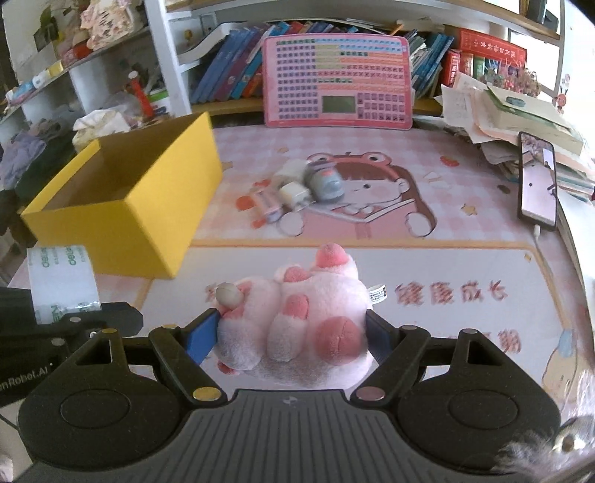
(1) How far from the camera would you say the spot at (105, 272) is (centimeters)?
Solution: 31.5 cm.
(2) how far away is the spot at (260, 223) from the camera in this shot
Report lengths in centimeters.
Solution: 35.4 cm.
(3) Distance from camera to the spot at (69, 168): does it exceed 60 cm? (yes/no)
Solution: No.
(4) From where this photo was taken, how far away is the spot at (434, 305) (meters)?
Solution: 0.246 m.
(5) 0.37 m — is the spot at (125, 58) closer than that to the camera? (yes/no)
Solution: No.
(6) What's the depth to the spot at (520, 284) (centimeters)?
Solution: 24.1 cm.
